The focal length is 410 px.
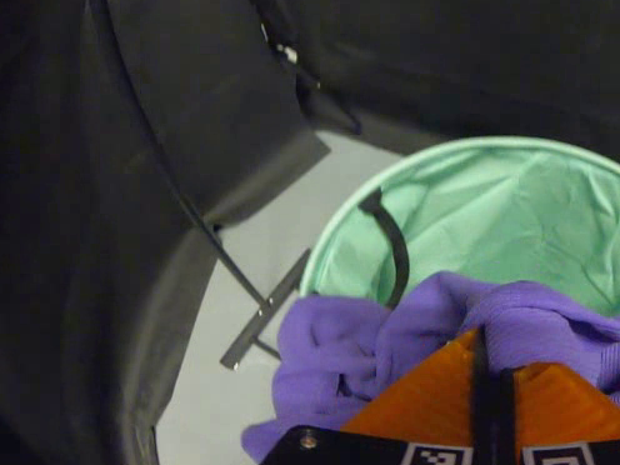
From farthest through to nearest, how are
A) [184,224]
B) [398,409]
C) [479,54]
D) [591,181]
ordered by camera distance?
[184,224] > [479,54] > [591,181] > [398,409]

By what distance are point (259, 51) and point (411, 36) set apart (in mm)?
311

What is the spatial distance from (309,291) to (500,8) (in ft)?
1.89

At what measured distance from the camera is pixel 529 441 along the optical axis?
77mm

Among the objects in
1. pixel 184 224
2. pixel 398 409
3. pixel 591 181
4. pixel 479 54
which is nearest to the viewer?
pixel 398 409

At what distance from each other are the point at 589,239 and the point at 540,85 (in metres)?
0.40

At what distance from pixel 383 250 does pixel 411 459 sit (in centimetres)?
24.9

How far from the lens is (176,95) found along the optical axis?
67.9 centimetres

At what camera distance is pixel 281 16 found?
2.330ft

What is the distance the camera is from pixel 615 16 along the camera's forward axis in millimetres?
385

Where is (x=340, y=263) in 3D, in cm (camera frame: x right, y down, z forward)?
(2.1, 2.4, 28.7)

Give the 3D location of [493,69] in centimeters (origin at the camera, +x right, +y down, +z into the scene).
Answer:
(30.4, -32.7, 59.0)

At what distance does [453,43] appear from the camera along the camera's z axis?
0.59 metres

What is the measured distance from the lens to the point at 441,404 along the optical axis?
3.99 inches

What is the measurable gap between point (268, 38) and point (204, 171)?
327 mm

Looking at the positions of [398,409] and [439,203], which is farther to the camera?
[439,203]

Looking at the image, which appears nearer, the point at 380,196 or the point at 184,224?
the point at 380,196

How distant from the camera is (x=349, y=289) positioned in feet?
0.97

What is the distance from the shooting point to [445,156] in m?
0.30

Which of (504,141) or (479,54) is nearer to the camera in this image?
(504,141)

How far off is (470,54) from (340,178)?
0.39m

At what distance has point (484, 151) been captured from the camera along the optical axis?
11.94 inches

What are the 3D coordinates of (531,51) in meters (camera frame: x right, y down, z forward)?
(0.346, -0.343, 0.520)
